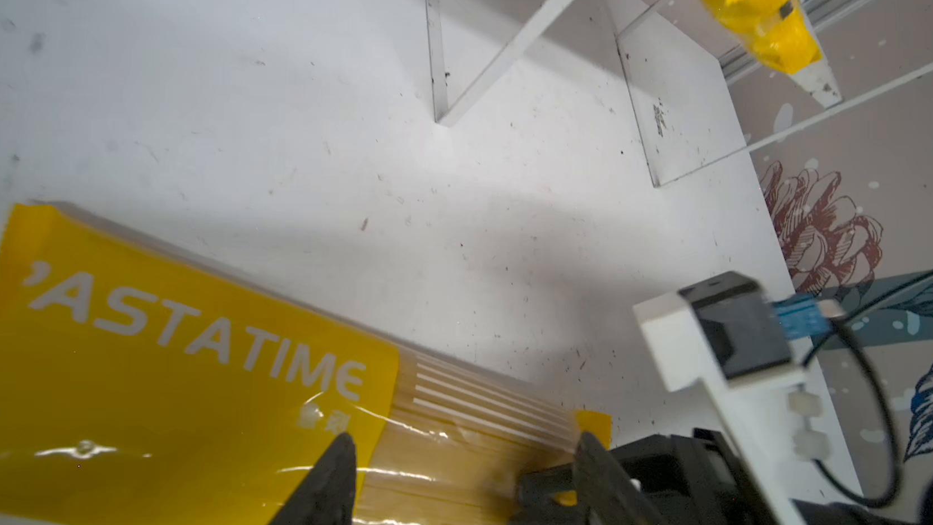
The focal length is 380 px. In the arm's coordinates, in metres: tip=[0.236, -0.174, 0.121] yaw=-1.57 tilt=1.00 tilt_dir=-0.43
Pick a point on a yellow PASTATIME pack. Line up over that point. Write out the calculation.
Yellow PASTATIME pack: at (141, 397)
Going straight down, the gripper lands at: (345, 433)
Gap right in the image: about -0.072 m
Gap up in the image: about 0.013 m
Image right, in the arm's axes = (cos(yaw), sin(yaw)) = (cos(-1.57), sin(-1.57)) = (0.001, -1.000)
Image up, in the arm's axes = (-sin(yaw), cos(yaw)) = (1.000, 0.001)
Move = gap right * image right + gap up * image up = -0.072 * (0.001, -1.000) + 0.013 * (1.000, 0.001) = (0.013, 0.072) m
Goal = tip + move = (0.236, -0.174) + (0.013, 0.072) = (0.249, -0.102) m
Length of the move = sqrt(0.013^2 + 0.072^2) = 0.073 m
Lined up already (within 0.02 m)? 0.073 >= 0.02, so no
